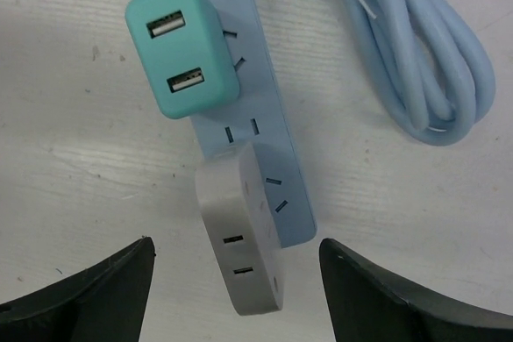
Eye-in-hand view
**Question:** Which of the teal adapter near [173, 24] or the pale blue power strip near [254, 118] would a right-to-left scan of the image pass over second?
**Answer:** The teal adapter

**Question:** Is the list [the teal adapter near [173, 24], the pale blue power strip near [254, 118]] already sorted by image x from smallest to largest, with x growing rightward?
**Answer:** Yes

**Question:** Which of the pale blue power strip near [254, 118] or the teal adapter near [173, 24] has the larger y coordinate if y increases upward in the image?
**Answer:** The teal adapter

